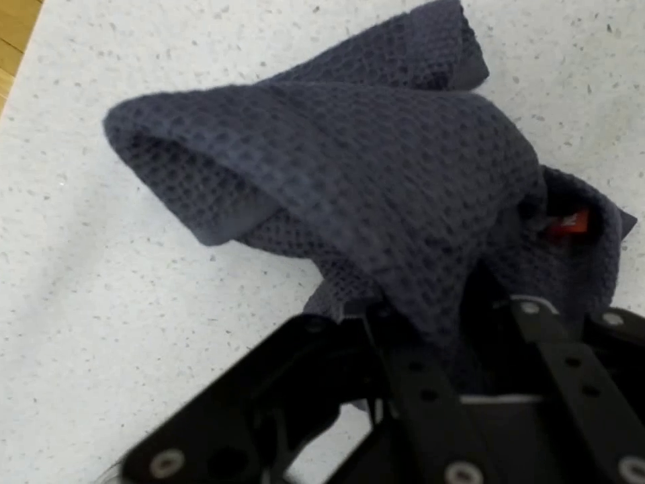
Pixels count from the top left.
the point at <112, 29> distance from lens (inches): 7.9
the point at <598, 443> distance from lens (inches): 2.9
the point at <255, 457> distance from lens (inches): 3.3
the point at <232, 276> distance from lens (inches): 9.8
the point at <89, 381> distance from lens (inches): 11.4
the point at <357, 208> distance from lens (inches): 4.5
